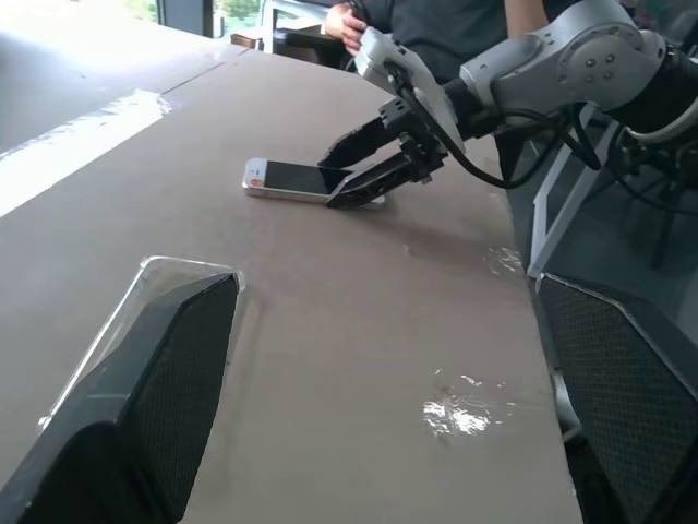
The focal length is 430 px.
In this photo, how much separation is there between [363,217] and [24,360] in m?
0.233

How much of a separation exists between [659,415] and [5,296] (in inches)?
10.56

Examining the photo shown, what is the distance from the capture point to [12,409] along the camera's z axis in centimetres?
17.3

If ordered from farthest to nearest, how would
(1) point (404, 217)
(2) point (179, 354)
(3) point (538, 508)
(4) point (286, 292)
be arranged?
(1) point (404, 217) → (4) point (286, 292) → (3) point (538, 508) → (2) point (179, 354)

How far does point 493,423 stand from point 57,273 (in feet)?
0.807

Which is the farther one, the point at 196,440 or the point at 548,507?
the point at 548,507

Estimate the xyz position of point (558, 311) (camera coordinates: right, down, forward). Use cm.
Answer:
(4.4, 1.0, 9.0)

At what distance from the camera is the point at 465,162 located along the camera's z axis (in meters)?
0.299

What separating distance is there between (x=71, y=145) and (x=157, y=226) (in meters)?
0.131

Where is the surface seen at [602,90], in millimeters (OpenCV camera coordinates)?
(167, -116, 279)

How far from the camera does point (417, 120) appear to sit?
0.300m

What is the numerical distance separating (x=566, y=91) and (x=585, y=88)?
0.011 m

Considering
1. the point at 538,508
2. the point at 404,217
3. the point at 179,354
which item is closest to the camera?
the point at 179,354

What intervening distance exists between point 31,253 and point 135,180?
9.9cm

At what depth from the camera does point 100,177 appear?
0.313m

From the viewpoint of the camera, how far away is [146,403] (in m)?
0.059

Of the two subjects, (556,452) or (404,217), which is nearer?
(556,452)

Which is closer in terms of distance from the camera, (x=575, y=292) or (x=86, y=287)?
(x=575, y=292)

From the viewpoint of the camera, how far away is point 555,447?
210 mm

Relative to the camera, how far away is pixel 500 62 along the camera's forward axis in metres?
0.285

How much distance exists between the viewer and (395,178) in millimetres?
324

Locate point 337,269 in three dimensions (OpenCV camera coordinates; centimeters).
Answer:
(-0.8, 0.3, 28.6)

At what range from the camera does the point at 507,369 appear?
24.4cm
